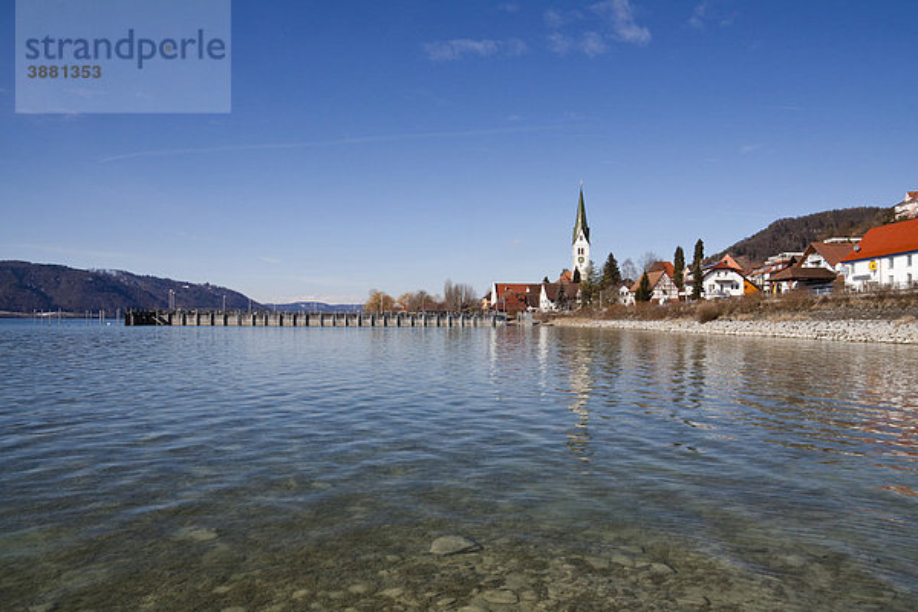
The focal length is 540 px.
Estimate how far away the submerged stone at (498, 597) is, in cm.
498.4
